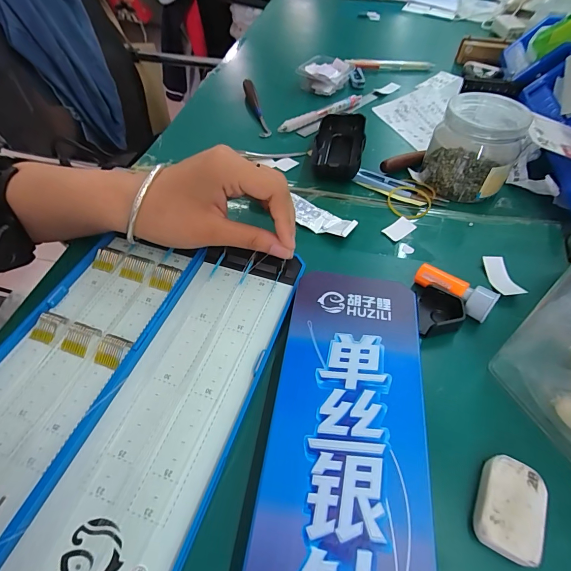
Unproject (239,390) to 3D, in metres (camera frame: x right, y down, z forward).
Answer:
(-0.030, 0.068, 0.230)

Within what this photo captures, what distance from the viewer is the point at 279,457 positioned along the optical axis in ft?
0.617

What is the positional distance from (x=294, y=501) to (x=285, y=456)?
0.070ft

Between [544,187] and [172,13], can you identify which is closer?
[544,187]

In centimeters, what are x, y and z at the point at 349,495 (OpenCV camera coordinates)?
(3.2, 10.6, 17.7)

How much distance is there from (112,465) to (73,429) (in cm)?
3.6

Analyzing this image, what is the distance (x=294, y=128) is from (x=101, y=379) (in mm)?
368

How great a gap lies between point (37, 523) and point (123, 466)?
0.152 ft

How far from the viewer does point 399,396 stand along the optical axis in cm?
21.0

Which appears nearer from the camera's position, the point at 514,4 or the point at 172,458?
the point at 172,458

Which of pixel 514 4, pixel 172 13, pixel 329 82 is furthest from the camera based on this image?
pixel 172 13

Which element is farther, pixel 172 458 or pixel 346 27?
pixel 346 27

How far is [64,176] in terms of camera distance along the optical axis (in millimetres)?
279

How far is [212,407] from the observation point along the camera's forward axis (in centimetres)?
22.3

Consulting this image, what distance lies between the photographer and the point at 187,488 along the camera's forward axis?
0.195 metres

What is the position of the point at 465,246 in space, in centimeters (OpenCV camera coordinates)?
(16.7, -3.6, 32.6)

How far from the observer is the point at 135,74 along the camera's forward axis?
3.200 feet

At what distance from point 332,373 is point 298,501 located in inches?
2.84

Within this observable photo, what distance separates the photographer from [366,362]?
0.223 m

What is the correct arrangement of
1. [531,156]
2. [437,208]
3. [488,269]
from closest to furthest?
[488,269] < [437,208] < [531,156]

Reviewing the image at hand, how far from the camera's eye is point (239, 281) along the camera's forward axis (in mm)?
288

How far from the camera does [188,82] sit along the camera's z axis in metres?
1.529

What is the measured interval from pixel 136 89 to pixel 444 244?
3.339ft
